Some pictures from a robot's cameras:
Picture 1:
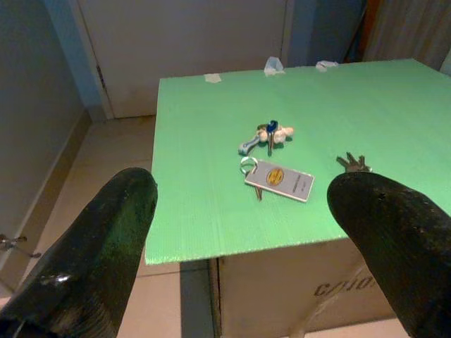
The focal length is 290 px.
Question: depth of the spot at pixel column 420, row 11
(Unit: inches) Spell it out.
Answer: thirty-three inches

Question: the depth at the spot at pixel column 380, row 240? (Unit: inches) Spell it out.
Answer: three inches

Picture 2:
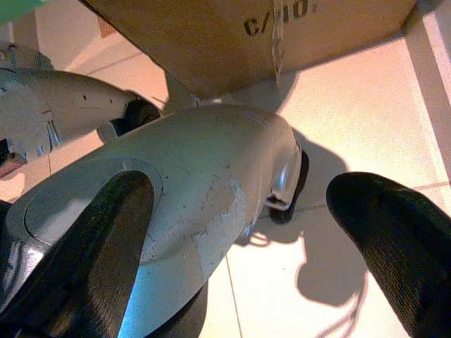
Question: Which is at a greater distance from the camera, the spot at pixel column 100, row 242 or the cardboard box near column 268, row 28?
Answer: the cardboard box near column 268, row 28

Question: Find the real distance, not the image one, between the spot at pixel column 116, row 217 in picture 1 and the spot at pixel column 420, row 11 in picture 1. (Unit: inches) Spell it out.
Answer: forty-two inches

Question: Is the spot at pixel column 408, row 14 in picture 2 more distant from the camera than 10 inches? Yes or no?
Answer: yes

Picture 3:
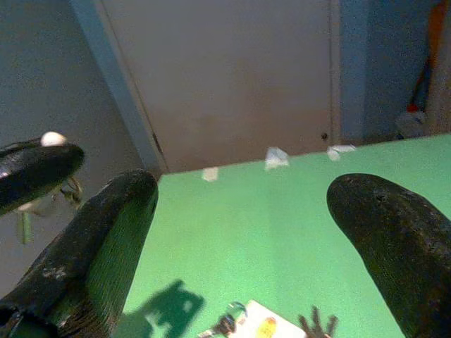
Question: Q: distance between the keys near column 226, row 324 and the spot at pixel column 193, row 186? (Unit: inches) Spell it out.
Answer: twelve inches

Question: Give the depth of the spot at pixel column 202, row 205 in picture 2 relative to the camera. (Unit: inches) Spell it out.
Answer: five inches

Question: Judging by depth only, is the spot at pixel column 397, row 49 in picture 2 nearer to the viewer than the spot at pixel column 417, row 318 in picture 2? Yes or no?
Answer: no

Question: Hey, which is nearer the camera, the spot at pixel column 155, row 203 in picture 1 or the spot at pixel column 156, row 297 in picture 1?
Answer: the spot at pixel column 155, row 203 in picture 1

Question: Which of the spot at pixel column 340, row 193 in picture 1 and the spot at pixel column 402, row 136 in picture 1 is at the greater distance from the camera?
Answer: the spot at pixel column 402, row 136 in picture 1

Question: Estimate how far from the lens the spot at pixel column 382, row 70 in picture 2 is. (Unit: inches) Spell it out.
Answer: twenty-four inches

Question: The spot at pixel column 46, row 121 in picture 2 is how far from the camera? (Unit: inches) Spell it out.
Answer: twelve inches

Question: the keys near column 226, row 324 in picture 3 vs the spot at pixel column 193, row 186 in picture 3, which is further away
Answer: the spot at pixel column 193, row 186 in picture 3

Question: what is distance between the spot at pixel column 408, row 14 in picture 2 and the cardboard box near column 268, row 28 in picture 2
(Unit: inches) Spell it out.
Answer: twelve inches

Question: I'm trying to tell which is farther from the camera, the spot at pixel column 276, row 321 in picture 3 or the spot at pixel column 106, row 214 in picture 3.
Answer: the spot at pixel column 276, row 321 in picture 3

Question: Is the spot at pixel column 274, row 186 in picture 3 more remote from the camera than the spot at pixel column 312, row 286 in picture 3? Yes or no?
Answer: yes

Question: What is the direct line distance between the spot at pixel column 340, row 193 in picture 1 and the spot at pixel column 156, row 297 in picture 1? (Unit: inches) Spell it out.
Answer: thirty-two inches

